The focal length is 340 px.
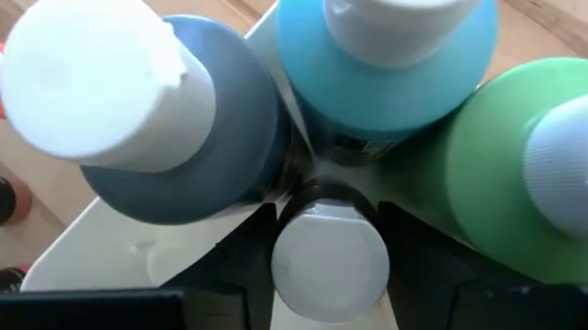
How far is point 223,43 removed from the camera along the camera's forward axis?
3.01 inches

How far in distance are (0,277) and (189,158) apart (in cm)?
20.8

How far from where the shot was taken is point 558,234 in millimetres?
60

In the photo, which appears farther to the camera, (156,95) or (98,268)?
(98,268)

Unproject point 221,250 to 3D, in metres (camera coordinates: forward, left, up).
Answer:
(0.072, 0.016, -0.018)

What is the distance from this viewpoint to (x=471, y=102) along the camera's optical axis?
6.9 centimetres

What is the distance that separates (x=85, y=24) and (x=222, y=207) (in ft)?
0.136

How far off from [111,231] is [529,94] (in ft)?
0.542

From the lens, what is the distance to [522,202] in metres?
0.061

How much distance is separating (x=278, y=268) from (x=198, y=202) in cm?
2.6

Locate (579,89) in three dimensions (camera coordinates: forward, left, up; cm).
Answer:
(6.0, -5.3, 1.4)

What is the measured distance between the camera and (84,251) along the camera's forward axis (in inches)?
5.88

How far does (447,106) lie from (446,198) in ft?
0.065

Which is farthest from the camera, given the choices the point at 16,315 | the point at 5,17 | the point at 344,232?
the point at 5,17

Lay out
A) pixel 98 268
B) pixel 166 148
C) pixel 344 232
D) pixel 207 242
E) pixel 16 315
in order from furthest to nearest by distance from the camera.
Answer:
pixel 207 242
pixel 98 268
pixel 344 232
pixel 166 148
pixel 16 315

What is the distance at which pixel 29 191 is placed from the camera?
230 mm

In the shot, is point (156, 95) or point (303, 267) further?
point (303, 267)

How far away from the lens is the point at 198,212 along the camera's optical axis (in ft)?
0.240

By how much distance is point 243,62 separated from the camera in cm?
7.7

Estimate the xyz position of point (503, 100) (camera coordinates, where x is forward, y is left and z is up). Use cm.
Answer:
(6.5, -4.1, 1.3)

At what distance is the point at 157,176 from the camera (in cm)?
7.1

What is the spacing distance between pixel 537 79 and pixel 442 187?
0.028 m
